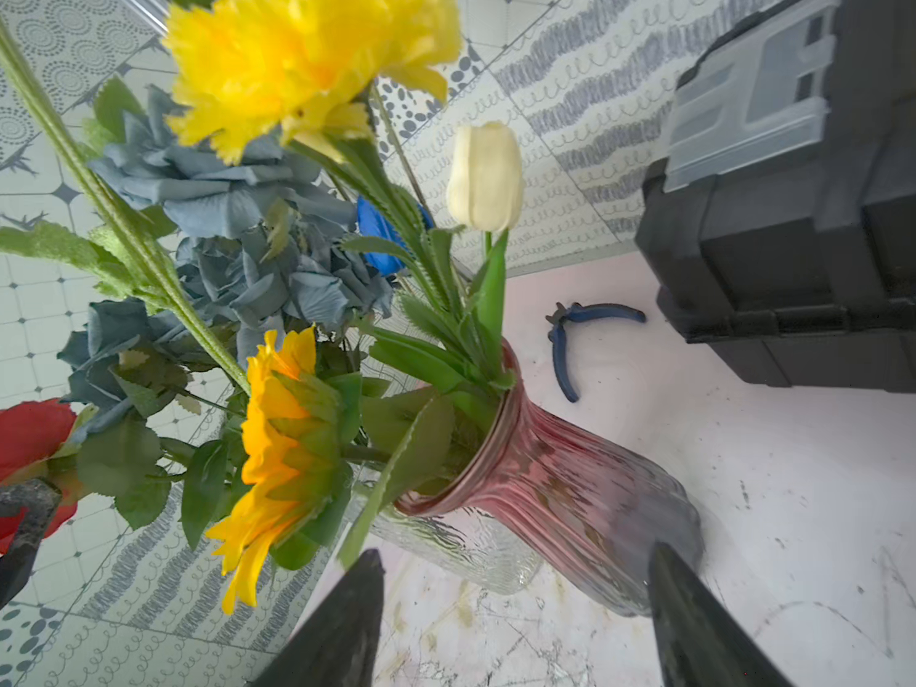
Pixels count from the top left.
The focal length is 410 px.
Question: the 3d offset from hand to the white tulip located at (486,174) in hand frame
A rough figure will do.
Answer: 0.01m left, 0.07m up, 0.11m forward.

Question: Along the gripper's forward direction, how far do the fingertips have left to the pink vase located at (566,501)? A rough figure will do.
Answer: 0.11m.

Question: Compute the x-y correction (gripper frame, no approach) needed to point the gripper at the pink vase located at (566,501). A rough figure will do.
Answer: 0.03m right, 0.10m down.

